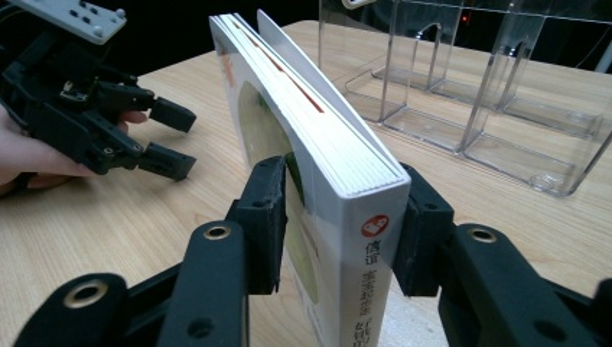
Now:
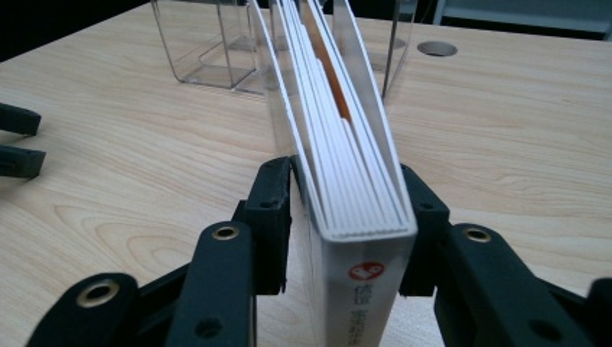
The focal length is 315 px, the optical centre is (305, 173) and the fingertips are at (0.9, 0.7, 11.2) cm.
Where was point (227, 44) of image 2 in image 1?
[373, 72]
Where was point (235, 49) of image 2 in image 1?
[383, 80]
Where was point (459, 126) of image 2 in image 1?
out of view
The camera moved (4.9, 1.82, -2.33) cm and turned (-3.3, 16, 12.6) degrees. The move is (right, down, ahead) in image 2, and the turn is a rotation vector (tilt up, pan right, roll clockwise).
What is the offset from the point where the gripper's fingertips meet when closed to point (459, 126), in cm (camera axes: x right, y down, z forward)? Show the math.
Same point in image 1: out of view, so can't triangulate
Depth ≈ 28.2 cm
Right of the camera = (x − centre x) × depth / focal length = (459 − 305) × 28.2 / 315 = 13.8 cm
Down from the camera = (y − centre y) × depth / focal length = (126 − 173) × 28.2 / 315 = -4.2 cm
Offset = (right, down, depth) − fingertips = (13.8, -4.2, 28.2) − (0.9, 0.7, 11.2) = (12.9, -4.9, 17.0) cm
Is that point where the fingertips would close? no
